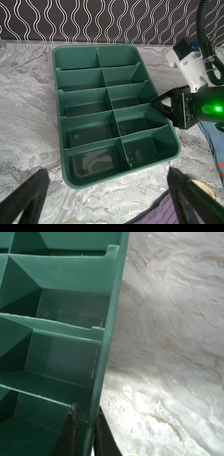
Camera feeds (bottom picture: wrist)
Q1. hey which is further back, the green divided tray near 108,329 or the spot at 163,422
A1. spot at 163,422

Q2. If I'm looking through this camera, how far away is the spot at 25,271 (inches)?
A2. 5.1

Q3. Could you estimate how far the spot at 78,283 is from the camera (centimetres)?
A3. 14.4

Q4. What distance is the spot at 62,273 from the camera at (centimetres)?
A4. 12.6

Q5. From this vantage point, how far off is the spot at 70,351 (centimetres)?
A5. 15.9

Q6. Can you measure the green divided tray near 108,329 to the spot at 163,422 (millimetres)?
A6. 134

